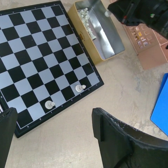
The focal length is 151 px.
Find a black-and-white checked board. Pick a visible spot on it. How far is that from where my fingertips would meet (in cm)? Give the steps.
Where the fingertips would meet: pixel (56, 110), depth ≈ 14.8 cm
Black-and-white checked board: pixel (29, 59), depth ≈ 36.2 cm
Forward = object depth − fingertip depth = 36.2 − 14.8 = 21.4 cm
Right of the fingertips ≈ -7.6 cm
Down from the fingertips ≈ -8.8 cm
Straight-line distance = √(forward² + right² + down²) = √(21.4² + (-7.6)² + (-8.8)²) = 24.4 cm
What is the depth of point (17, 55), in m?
0.352
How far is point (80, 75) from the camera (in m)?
0.417
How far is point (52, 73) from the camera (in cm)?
38.1
